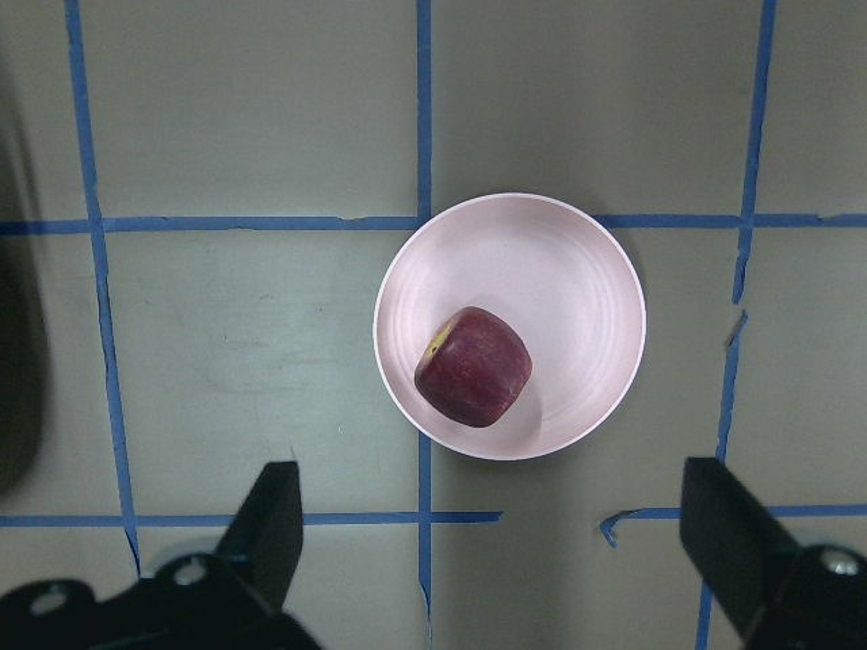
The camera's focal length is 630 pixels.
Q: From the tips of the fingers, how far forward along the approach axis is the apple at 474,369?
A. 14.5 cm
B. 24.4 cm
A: B
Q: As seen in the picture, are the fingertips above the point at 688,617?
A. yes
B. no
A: A
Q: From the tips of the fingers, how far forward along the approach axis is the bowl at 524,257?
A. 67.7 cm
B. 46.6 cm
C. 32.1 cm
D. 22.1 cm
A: C
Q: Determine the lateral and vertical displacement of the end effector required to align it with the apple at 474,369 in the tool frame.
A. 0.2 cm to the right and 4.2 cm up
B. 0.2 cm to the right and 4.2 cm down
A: B
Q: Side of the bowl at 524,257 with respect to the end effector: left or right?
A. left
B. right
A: B
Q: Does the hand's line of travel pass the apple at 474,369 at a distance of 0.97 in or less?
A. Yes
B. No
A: B
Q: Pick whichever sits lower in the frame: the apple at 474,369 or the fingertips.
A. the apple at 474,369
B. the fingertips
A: B
